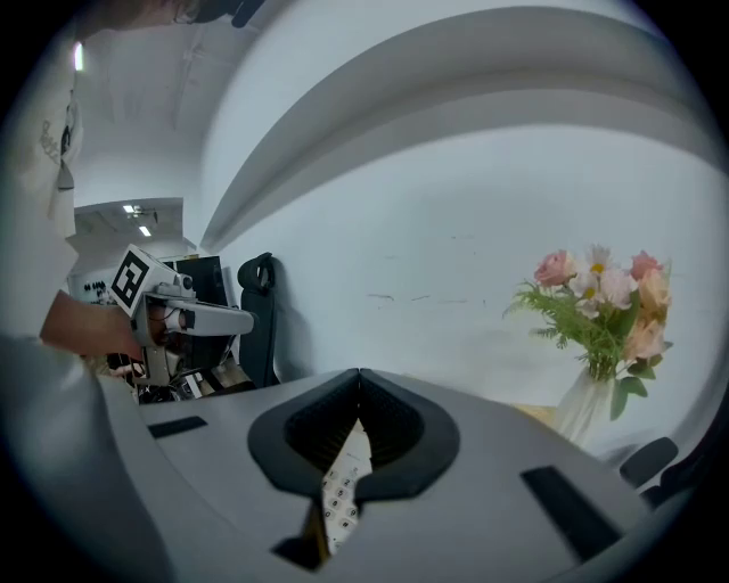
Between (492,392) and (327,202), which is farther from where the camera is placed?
(327,202)

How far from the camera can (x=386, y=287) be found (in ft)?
1.39

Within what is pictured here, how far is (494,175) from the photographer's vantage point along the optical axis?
0.24 meters

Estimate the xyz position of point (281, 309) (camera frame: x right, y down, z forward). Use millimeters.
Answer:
(-390, 98, 769)

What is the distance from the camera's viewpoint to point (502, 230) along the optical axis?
0.843ft

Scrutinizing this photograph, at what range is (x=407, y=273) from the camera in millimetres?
385

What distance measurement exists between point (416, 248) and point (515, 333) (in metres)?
0.27

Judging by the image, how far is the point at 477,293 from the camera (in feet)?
1.00

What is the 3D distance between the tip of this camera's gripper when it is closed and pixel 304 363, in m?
0.75

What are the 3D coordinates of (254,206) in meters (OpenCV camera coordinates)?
(-0.591, -0.442, 0.786)

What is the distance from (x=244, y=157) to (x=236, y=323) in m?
0.66

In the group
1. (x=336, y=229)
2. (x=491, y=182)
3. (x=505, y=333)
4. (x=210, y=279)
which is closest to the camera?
(x=491, y=182)

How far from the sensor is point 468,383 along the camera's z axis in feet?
1.10

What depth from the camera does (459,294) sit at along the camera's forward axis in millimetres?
326

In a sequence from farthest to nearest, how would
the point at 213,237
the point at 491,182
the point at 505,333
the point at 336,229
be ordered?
1. the point at 213,237
2. the point at 336,229
3. the point at 505,333
4. the point at 491,182

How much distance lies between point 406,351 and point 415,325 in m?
0.08

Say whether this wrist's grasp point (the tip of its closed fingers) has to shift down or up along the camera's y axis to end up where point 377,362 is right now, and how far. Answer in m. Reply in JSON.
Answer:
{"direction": "down", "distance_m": 0.167}

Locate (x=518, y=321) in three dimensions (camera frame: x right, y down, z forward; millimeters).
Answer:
(299, 64, 263)

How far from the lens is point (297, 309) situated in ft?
2.24

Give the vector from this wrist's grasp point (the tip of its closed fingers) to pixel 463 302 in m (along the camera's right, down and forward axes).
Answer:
(0.210, -0.025, 0.217)

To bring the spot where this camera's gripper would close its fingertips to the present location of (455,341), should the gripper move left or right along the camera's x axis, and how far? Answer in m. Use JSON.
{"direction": "right", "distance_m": 0.208}

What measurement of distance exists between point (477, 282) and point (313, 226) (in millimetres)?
495

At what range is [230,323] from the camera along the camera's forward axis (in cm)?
15.2

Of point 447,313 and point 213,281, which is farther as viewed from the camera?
point 213,281

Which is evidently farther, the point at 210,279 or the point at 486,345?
the point at 210,279

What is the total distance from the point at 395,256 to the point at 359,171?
251 mm

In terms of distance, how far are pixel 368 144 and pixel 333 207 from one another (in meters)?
0.20
